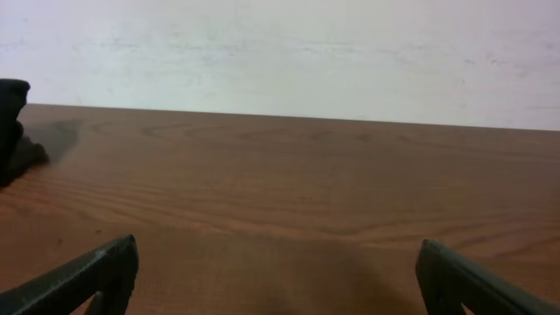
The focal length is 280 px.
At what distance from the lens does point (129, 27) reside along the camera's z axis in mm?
567

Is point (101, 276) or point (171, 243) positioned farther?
point (171, 243)

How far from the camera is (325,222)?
339 mm

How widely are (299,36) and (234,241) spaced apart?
0.399 metres

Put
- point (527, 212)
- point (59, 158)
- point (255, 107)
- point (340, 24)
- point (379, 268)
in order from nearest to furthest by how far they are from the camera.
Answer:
point (379, 268), point (527, 212), point (59, 158), point (340, 24), point (255, 107)

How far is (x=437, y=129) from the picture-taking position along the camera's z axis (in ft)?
1.861

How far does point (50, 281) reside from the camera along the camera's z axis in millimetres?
63

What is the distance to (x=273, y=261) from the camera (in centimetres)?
29.1

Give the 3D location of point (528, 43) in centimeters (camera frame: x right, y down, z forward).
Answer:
(43.9, -19.7, 49.2)

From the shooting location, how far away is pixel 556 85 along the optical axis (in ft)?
1.706

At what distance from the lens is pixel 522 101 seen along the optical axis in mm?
542

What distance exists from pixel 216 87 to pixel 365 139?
325 mm

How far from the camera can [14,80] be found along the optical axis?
0.448 m

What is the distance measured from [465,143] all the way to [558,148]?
0.158 m

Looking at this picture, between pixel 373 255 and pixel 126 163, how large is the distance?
38.6 centimetres

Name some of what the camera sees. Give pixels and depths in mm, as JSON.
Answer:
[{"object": "scuffed white wall", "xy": [280, 52], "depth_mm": 555}]

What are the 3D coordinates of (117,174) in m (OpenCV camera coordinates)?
(-0.239, 0.027, 0.422)

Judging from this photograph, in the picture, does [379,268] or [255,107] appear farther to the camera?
[255,107]
